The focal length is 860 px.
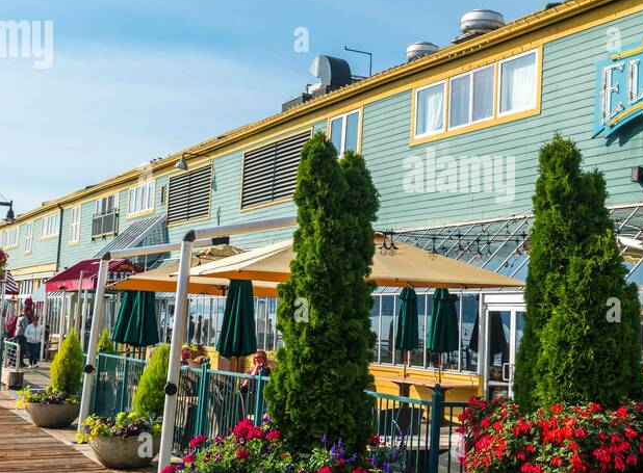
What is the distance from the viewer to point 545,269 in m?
6.25

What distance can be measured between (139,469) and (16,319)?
72.2 feet

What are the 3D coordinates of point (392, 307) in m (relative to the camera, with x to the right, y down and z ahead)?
(1.47, 1.45, 17.69)

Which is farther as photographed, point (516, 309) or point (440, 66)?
point (440, 66)

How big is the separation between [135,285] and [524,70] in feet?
31.0

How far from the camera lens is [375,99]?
71.9 ft

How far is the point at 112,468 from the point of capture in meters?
10.8

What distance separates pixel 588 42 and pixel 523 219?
11.8 ft

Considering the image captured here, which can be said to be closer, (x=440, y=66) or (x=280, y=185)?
(x=440, y=66)

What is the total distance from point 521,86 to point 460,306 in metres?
4.90

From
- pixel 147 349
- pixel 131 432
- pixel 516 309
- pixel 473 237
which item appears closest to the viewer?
pixel 131 432

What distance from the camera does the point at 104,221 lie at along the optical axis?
137 feet

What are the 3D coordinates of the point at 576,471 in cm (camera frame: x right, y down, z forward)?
(162, 150, 535)

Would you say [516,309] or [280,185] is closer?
[516,309]

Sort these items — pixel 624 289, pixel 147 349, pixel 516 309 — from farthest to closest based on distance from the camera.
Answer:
1. pixel 147 349
2. pixel 516 309
3. pixel 624 289

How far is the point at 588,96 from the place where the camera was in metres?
15.5

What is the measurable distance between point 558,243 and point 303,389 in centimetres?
217

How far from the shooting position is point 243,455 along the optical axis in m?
6.50

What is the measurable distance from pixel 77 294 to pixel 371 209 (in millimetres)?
26023

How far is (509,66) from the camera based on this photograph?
17616 millimetres

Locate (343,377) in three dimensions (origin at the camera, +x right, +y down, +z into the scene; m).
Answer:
(0.18, 1.05, 6.49)

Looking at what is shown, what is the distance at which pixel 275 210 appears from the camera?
1013 inches

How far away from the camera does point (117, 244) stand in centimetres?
3713
